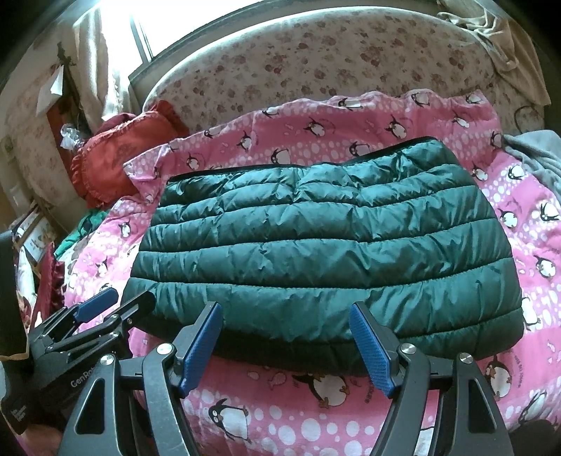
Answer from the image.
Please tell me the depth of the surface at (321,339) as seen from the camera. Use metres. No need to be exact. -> approximately 0.14m
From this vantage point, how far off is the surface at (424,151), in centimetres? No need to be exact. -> approximately 20cm
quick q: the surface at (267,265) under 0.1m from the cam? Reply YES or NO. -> NO
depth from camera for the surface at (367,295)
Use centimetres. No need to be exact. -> approximately 15cm
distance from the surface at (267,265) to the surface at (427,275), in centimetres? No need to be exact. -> approximately 13cm
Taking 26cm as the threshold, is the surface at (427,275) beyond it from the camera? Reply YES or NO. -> NO
